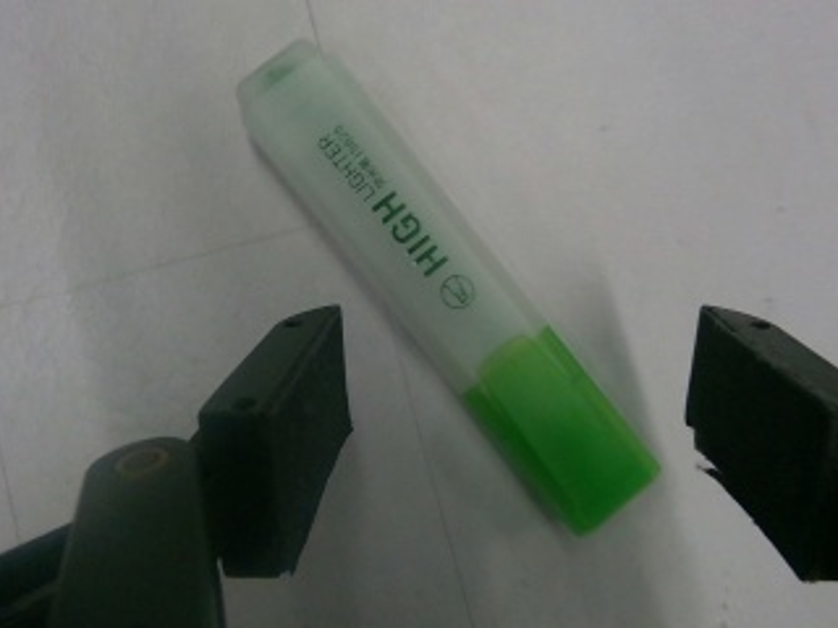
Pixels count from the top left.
Hey, how wide's the green highlighter at pixel column 323, row 137 (m)?
0.02 meters
how long is the green highlighter at pixel column 323, row 137
(Unit: m)
0.12 meters
